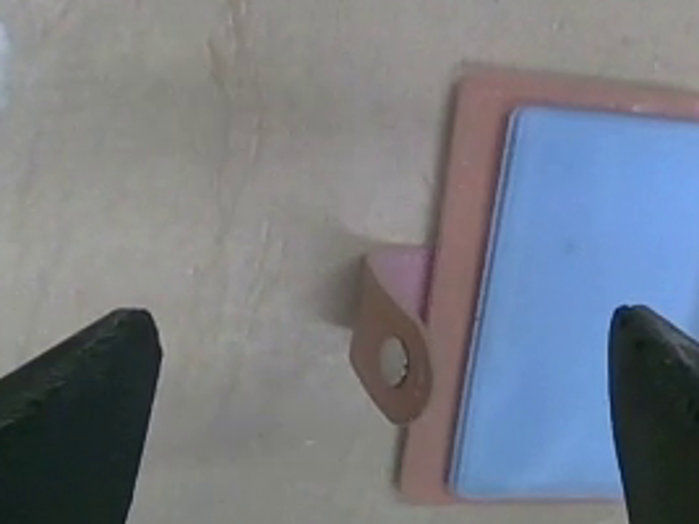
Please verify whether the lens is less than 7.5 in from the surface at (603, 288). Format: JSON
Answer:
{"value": false}
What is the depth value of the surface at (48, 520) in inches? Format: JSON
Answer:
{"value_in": 4.3}
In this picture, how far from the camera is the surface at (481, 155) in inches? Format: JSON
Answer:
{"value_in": 9.0}
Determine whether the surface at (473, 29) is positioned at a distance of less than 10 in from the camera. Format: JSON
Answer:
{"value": true}
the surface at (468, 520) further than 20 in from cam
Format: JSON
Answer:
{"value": false}
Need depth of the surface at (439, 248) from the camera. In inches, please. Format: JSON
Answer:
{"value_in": 9.2}
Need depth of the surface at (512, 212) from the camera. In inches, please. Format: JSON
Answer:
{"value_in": 9.2}
